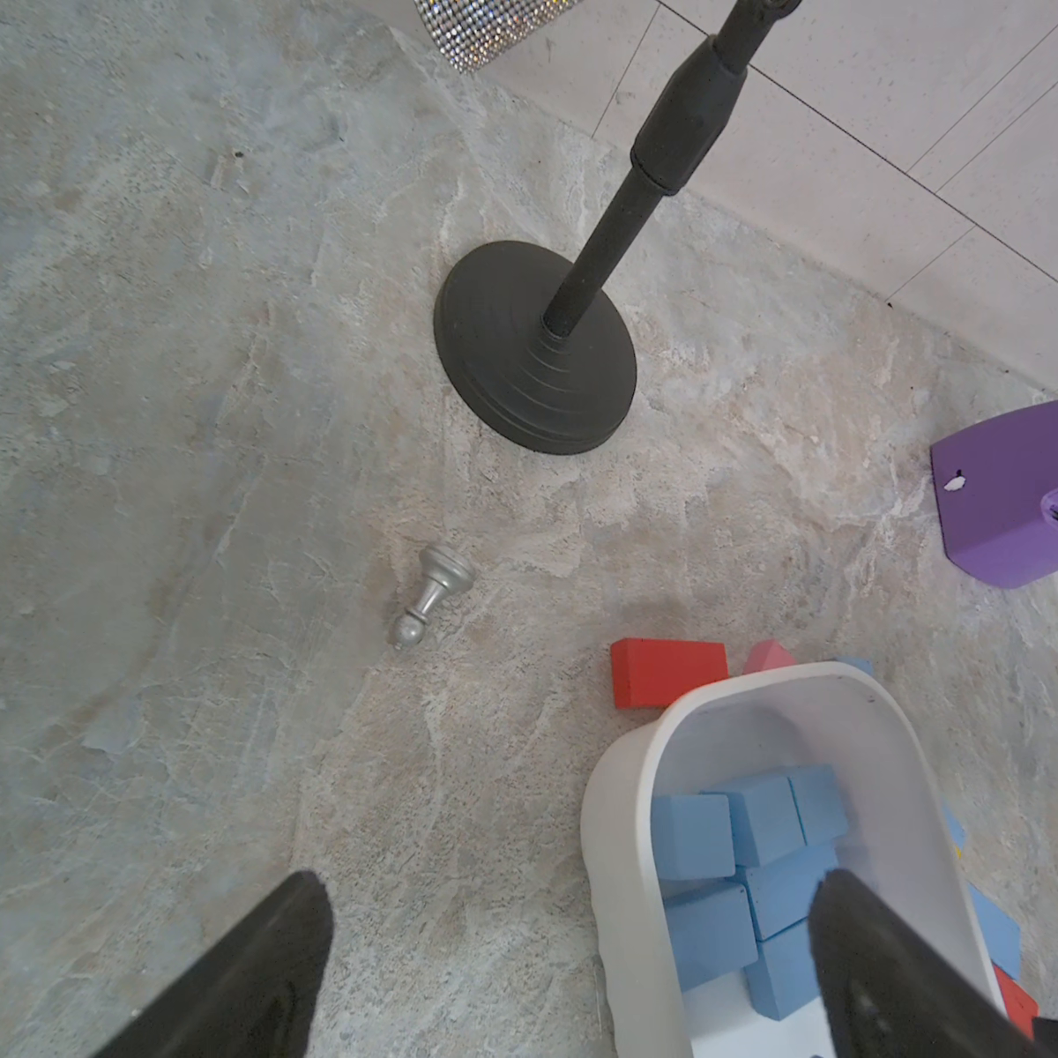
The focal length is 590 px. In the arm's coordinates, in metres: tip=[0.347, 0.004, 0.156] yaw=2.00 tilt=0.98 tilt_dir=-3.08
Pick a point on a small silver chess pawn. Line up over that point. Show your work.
Small silver chess pawn: pixel (433, 595)
Going straight down, the gripper lands at: (387, 860)
Error right in the image: about 0.004 m
Error up in the image: about 0.088 m
Image right, in the arm's axes = (cos(yaw), sin(yaw)) = (cos(2.00), sin(2.00)) = (-0.416, 0.909)
Image up, in the arm's axes = (-sin(yaw), cos(yaw)) = (-0.909, -0.416)
Move = error right * image right + error up * image up = 0.004 * (-0.416, 0.909) + 0.088 * (-0.909, -0.416) = (-0.082, -0.033) m
New position = tip + move = (0.347, 0.004) + (-0.082, -0.033) = (0.265, -0.029) m
Length of the move = sqrt((-0.082)^2 + (-0.033)^2) = 0.088 m
Lined up already (within 0.02 m)? 0.088 >= 0.02, so no
